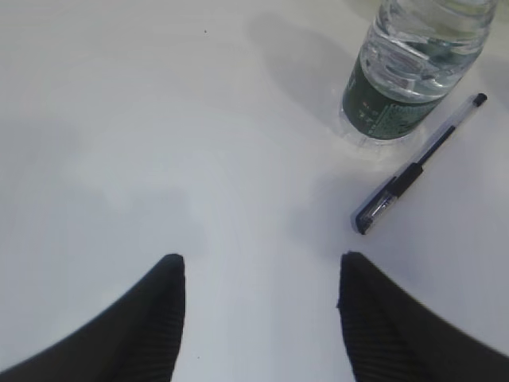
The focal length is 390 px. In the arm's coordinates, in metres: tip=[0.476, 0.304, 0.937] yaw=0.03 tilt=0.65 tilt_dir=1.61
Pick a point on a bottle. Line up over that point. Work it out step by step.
Bottle: pixel (421, 45)
Spot straight below the gripper: (260, 287)
Gap right in the image ≈ 0.077 m
Gap up in the image ≈ 0.114 m
Image right, in the arm's axes = (cos(yaw), sin(yaw)) = (cos(0.03), sin(0.03)) = (1.000, 0.030)
Image up, in the arm's axes = (-sin(yaw), cos(yaw)) = (-0.030, 1.000)
Move = gap right × image right + gap up × image up = 0.077 × (1.000, 0.030) + 0.114 × (-0.030, 1.000) = (0.074, 0.116) m
New position = tip + move = (0.476, 0.304) + (0.074, 0.116) = (0.550, 0.420) m
Length of the move = √(0.074² + 0.116²) = 0.138 m
Lined up before the move (within 0.02 m)? 0.138 ≥ 0.02, so no
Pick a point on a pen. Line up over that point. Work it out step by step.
Pen: pixel (398, 185)
Spot straight below the gripper: (260, 287)
Gap right in the image ≈ 0.103 m
Gap up in the image ≈ 0.075 m
Image right, in the arm's axes = (cos(yaw), sin(yaw)) = (cos(0.03), sin(0.03)) = (1.000, 0.030)
Image up, in the arm's axes = (-sin(yaw), cos(yaw)) = (-0.030, 1.000)
Move = gap right × image right + gap up × image up = 0.103 × (1.000, 0.030) + 0.075 × (-0.030, 1.000) = (0.101, 0.078) m
New position = tip + move = (0.476, 0.304) + (0.101, 0.078) = (0.577, 0.382) m
Length of the move = √(0.101² + 0.078²) = 0.128 m
Lined up before the move (within 0.02 m)? 0.128 ≥ 0.02, so no
